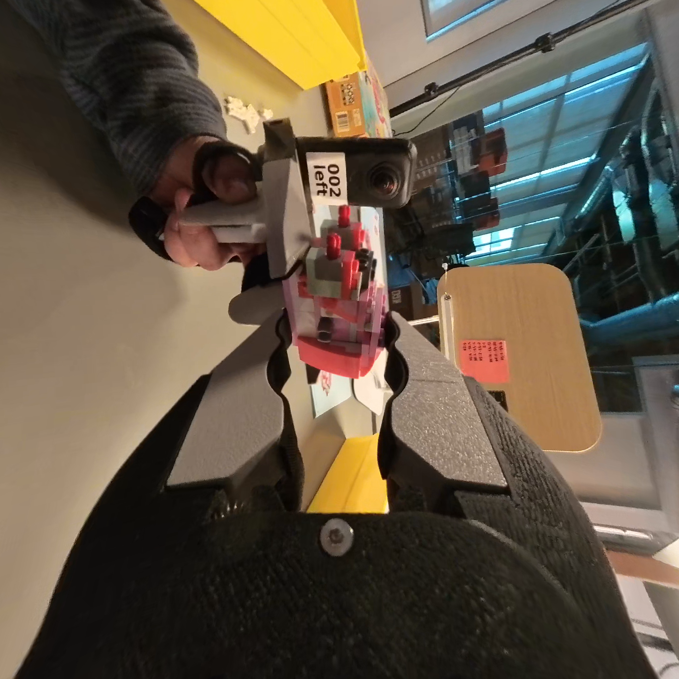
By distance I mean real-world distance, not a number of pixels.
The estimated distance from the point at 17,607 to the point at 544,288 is 71.2 centimeters.
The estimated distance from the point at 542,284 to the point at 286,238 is 60.1 centimeters.
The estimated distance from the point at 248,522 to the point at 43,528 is 18.1 centimeters.
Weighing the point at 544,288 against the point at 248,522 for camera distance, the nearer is the point at 248,522.
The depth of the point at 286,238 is 10.1 centimeters.
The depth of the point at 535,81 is 283.8 centimeters.
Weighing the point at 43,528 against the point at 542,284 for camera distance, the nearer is the point at 43,528.
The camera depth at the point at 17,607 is 13.8 centimeters.
